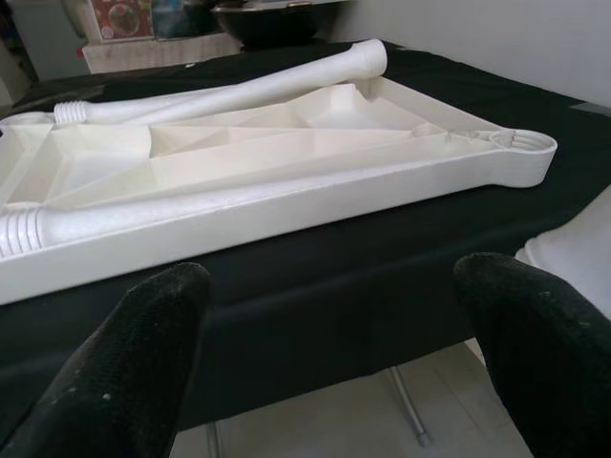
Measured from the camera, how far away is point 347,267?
0.27 meters

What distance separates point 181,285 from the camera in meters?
0.09

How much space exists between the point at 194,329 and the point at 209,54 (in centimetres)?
130.0

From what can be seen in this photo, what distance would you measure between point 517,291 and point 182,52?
1317 mm

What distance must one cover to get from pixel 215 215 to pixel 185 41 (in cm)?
112.3

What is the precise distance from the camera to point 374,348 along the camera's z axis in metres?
0.29

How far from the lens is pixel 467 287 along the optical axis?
0.09 m

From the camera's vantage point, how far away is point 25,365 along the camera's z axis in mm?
215

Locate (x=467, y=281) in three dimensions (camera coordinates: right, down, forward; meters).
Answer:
(0.037, 0.012, 0.094)

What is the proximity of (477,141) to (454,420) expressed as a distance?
72.3 centimetres

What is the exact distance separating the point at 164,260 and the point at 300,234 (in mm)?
96

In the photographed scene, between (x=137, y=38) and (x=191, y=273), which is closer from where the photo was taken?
(x=191, y=273)

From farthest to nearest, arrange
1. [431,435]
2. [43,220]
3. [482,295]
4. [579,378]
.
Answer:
[431,435] > [43,220] > [482,295] > [579,378]

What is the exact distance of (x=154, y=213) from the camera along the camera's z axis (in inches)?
10.07

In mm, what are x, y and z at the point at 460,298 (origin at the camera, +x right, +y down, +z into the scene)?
(37, 17, 98)

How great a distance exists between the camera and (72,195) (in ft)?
0.98

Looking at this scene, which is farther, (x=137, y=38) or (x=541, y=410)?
(x=137, y=38)

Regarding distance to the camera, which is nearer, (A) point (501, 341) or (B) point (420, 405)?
(A) point (501, 341)

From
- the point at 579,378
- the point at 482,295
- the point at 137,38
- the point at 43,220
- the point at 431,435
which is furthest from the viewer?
the point at 137,38

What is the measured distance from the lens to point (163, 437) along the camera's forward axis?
0.225ft

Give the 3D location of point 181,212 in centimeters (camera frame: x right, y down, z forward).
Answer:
(-8.7, -1.2, 25.9)

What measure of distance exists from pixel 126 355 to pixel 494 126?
35.7 centimetres

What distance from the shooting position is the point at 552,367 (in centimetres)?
6.6
